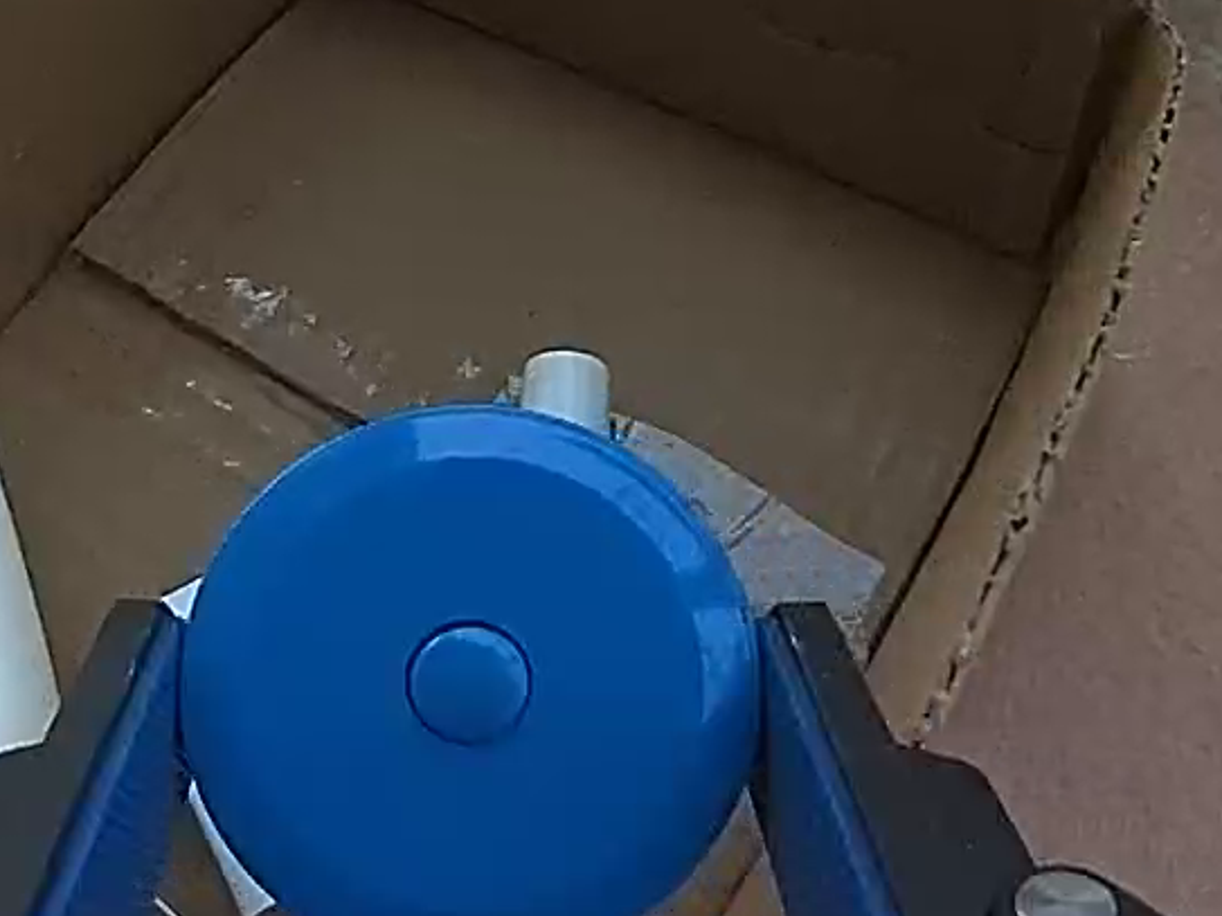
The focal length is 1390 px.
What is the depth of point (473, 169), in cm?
24.2
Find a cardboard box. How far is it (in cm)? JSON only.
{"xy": [388, 70], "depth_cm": 25.7}
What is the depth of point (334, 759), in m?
0.107
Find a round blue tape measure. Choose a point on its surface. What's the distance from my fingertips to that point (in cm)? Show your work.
Where the fingertips would meet: at (476, 662), depth ≈ 12.9 cm
Round blue tape measure: at (462, 660), depth ≈ 10.7 cm
Ahead = object depth - fingertip depth = 10.7 - 12.9 = -2.2 cm
Right of the fingertips ≈ -0.1 cm
Down from the fingertips ≈ -0.6 cm
Total distance = sqrt(ahead^2 + right^2 + down^2) = sqrt((-2.2)^2 + (-0.1)^2 + (-0.6)^2) = 2.3 cm
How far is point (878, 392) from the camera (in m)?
0.208
